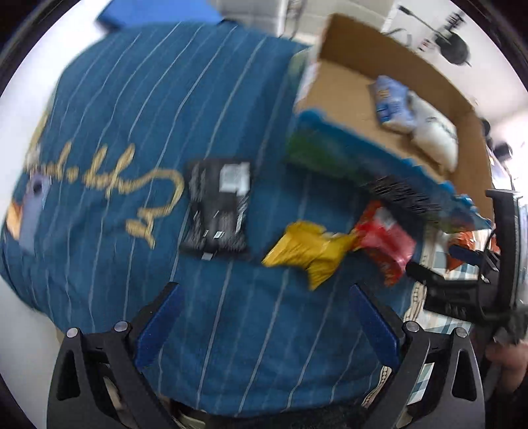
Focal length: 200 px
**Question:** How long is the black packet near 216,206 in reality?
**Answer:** around 11.9 cm

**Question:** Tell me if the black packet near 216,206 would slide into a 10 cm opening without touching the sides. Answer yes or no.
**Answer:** yes

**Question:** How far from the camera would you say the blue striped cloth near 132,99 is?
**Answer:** around 23.4 cm

